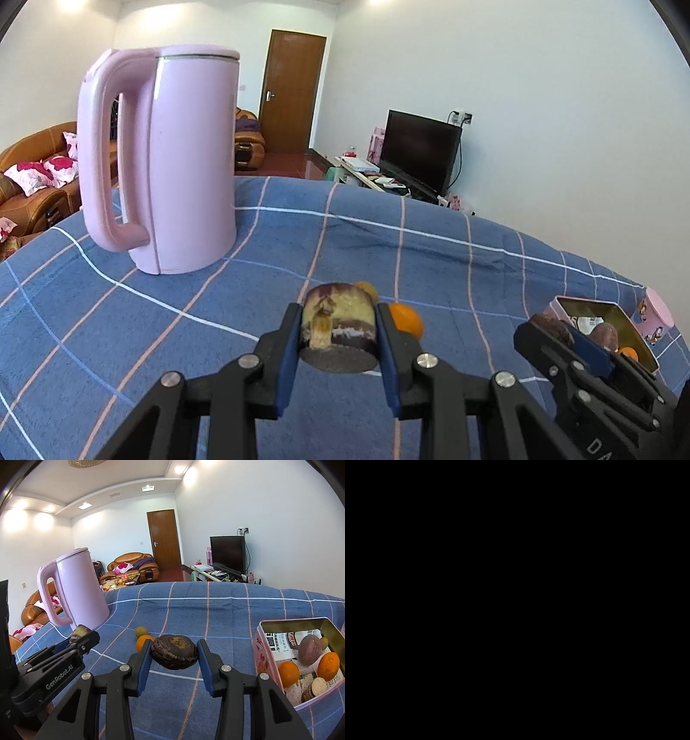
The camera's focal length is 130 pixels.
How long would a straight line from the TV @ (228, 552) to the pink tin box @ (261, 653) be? 1.64 m
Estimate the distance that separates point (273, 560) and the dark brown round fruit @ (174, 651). 1.38 m
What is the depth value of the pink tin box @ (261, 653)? 0.15 m
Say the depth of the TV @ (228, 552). 1.47 m
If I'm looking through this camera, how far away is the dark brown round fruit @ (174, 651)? 0.10 m
